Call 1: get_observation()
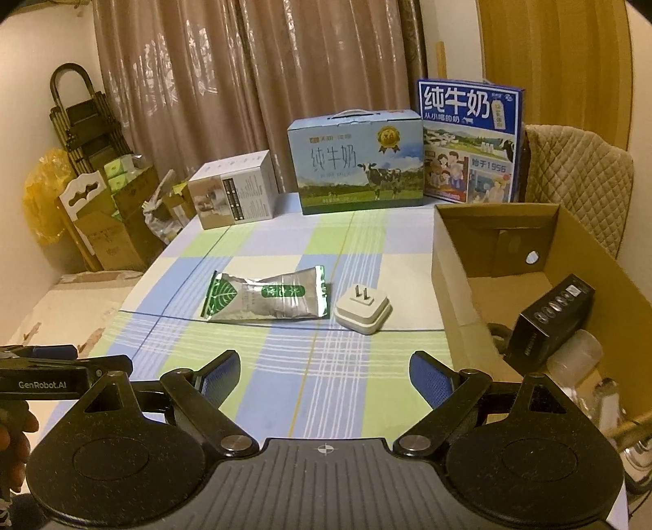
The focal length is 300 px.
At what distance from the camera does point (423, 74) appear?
Approximately 110 cm.
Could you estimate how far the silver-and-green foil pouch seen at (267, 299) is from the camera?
That's 43 cm.
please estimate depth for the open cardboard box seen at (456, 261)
Maybe 29 cm.
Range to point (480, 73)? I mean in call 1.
Roughly 52 cm from the viewpoint.
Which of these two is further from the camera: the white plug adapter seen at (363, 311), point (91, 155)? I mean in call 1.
That would be point (91, 155).
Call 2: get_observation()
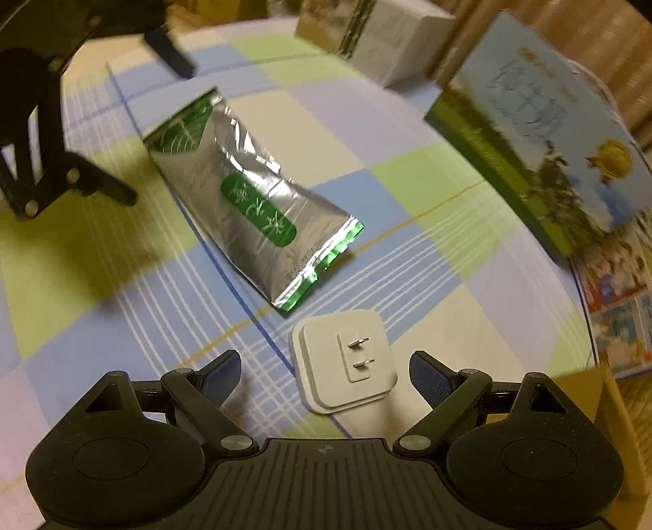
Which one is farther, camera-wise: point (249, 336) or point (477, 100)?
That's point (477, 100).
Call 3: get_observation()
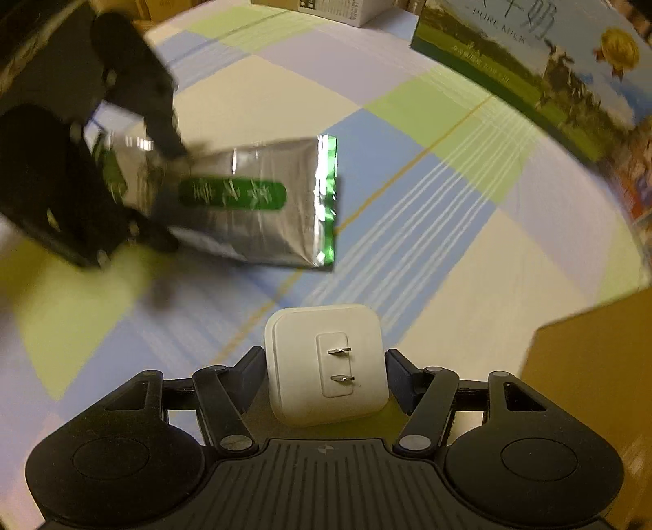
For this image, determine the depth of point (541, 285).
Depth: 20 cm.
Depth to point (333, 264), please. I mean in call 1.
That's 52 cm.
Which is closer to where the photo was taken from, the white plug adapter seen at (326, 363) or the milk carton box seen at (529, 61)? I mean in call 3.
Pretty sure it's the white plug adapter.
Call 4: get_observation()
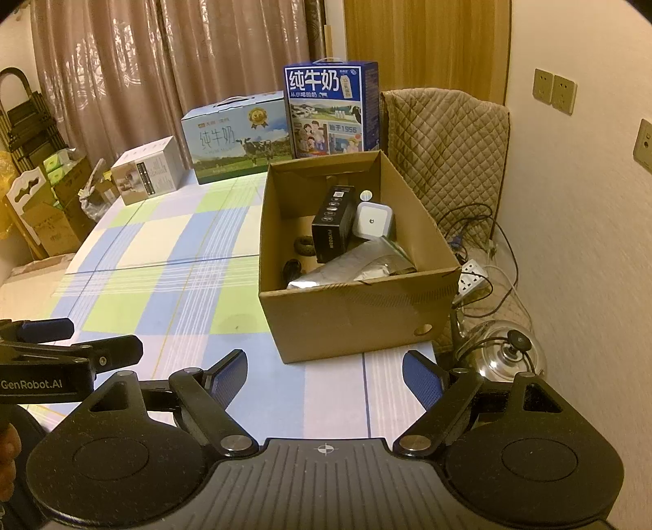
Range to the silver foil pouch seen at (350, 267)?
About 39 cm from the camera.
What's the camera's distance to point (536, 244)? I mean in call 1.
39 cm from the camera.
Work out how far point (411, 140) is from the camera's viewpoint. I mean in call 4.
The camera is 77 cm from point (411, 140).
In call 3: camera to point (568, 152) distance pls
Its depth is about 25 cm.
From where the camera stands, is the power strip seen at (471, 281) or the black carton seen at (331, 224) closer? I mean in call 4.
The black carton, I think.
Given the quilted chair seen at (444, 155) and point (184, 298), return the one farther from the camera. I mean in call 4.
That would be the quilted chair seen at (444, 155).
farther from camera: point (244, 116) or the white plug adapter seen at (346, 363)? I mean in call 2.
The farther one is point (244, 116).
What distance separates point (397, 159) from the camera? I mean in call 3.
22 cm from the camera.
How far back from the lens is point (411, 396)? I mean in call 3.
Estimated at 10 cm.
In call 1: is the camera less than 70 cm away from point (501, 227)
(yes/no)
yes
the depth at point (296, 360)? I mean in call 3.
Estimated at 13 cm.
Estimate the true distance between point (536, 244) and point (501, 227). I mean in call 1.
8 cm or so.
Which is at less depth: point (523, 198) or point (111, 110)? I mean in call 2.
It looks like point (111, 110) is nearer.
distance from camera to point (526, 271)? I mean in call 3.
I'd say 20 cm.
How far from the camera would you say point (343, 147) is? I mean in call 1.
57 cm or so.
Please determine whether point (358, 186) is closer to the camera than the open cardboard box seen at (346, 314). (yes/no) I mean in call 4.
no
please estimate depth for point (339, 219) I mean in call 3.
It's 20 cm away.
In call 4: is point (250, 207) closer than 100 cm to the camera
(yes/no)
yes
